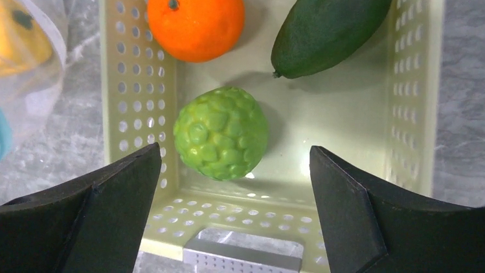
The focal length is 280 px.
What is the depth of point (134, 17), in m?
0.221
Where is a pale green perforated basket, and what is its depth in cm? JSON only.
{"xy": [358, 109], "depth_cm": 22.7}
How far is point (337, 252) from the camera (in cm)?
10.4
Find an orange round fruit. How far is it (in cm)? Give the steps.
Position in the image: (195, 6)
Opposite edges: (147, 11), (244, 11)
Apparent size = 244 - 147 = 97 px
Physical size: about 7.0 cm
Distance = focal length * physical size / apparent size = 280 * 7.0 / 97 = 20.2 cm
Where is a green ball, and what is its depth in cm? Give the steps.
Position in the image: (221, 125)
Opposite edges: (180, 155), (263, 116)
Apparent size = sqrt((263 - 180)^2 + (155 - 116)^2) = 92 px
Physical size: about 6.9 cm
Distance = focal length * physical size / apparent size = 280 * 6.9 / 92 = 21.0 cm
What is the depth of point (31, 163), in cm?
35.7
